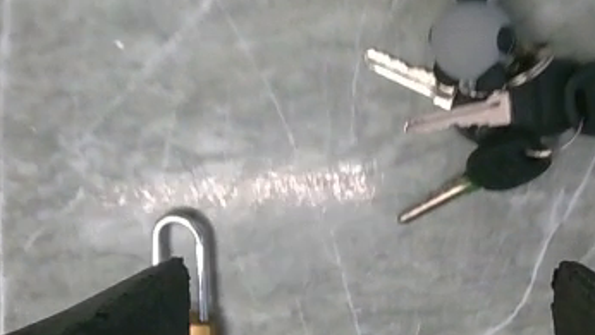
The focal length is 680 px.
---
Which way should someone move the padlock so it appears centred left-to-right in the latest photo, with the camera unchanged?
Right
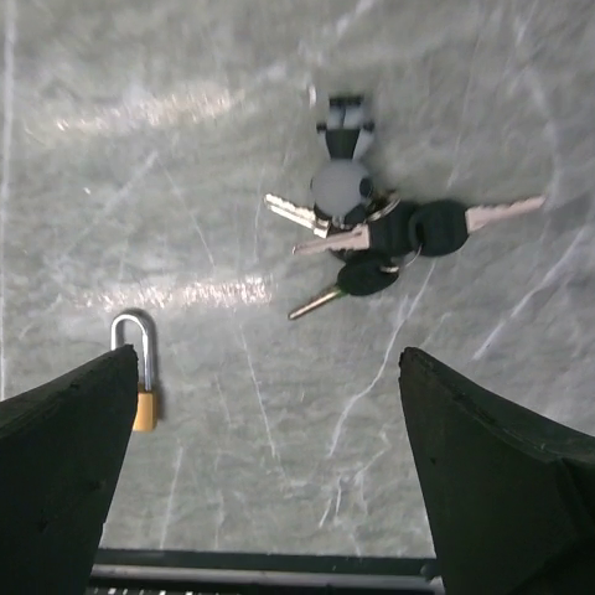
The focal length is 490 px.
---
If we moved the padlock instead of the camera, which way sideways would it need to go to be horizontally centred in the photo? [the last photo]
Right
